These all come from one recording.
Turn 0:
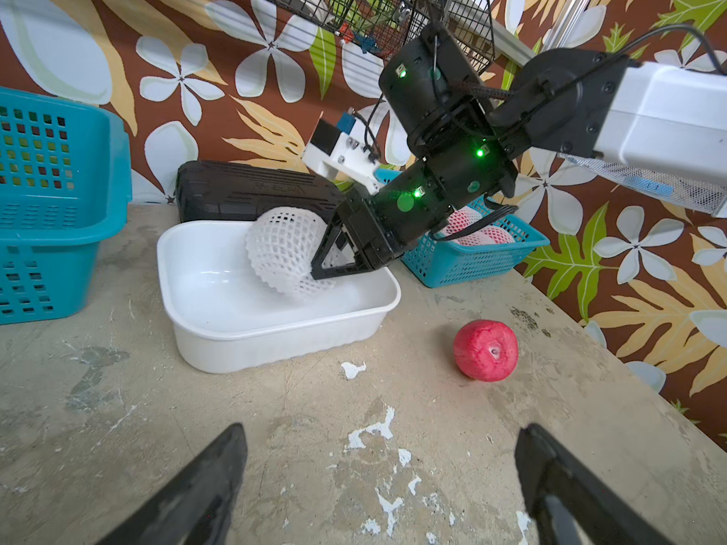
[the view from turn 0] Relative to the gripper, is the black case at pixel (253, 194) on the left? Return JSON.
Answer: {"estimate": true}
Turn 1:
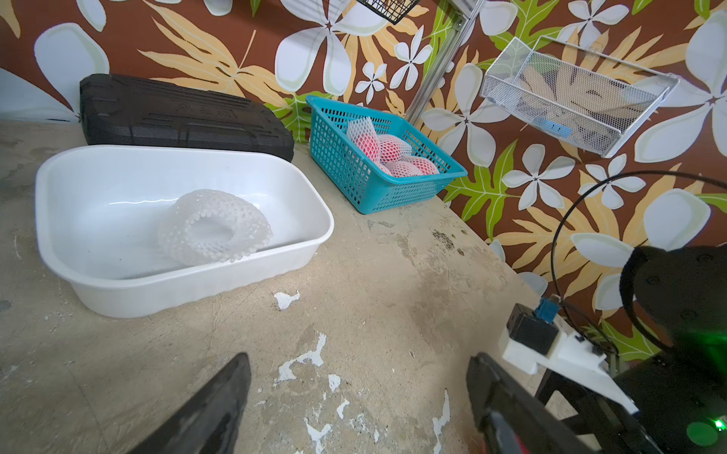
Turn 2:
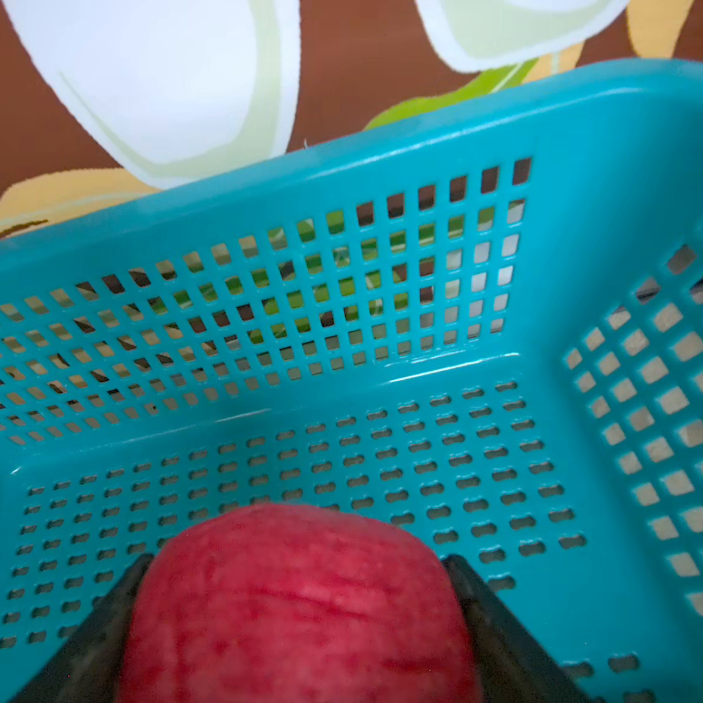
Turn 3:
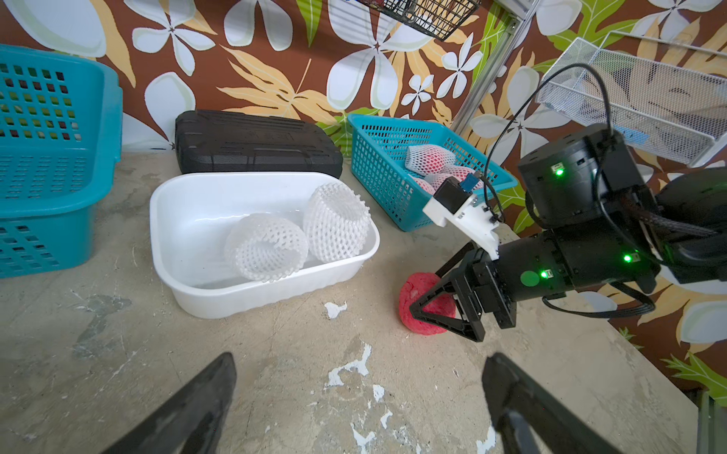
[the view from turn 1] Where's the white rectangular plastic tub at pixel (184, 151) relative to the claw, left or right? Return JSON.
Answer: {"estimate": "left"}
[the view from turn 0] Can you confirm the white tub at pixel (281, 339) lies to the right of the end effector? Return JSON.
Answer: {"estimate": false}
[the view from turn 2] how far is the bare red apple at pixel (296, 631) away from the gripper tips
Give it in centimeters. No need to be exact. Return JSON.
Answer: {"estimate_cm": 4}
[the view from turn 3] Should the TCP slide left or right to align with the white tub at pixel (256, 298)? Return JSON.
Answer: {"estimate": "left"}
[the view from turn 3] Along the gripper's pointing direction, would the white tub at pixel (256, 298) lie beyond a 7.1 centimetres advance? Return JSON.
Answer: {"estimate": true}
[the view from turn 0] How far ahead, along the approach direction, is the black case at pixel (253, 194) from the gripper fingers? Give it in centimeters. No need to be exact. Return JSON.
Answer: {"estimate_cm": 36}
